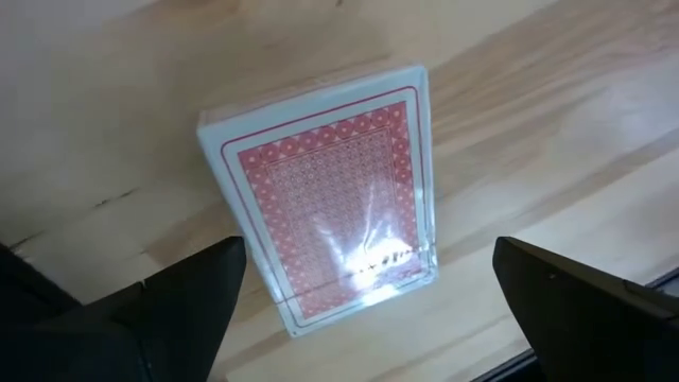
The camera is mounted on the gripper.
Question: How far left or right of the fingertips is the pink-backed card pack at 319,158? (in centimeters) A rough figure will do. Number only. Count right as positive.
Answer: -2

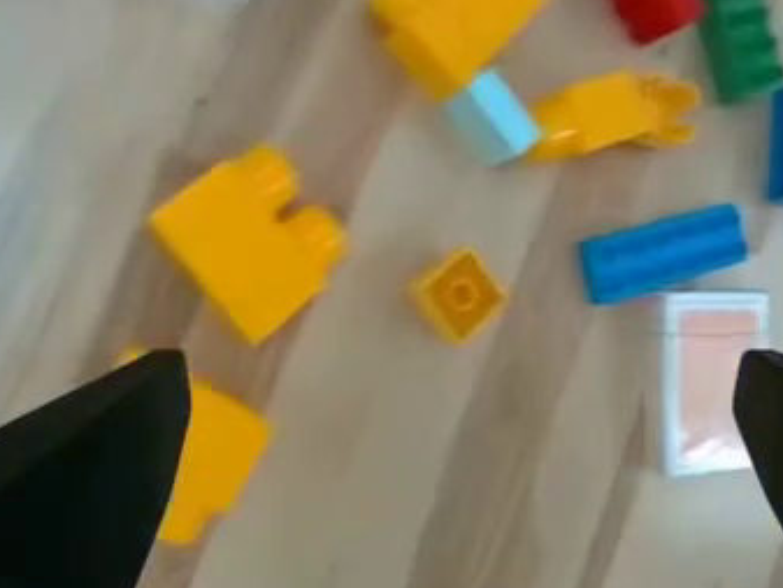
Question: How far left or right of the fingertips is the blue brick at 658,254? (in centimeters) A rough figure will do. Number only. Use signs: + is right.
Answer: 12

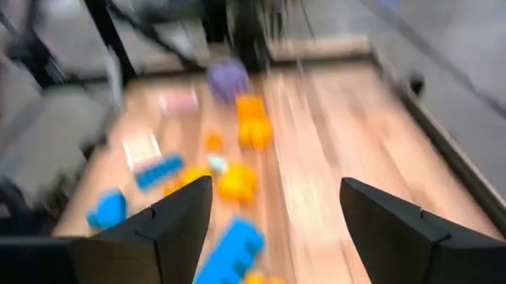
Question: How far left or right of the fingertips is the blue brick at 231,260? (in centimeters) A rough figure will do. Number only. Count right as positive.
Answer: -4

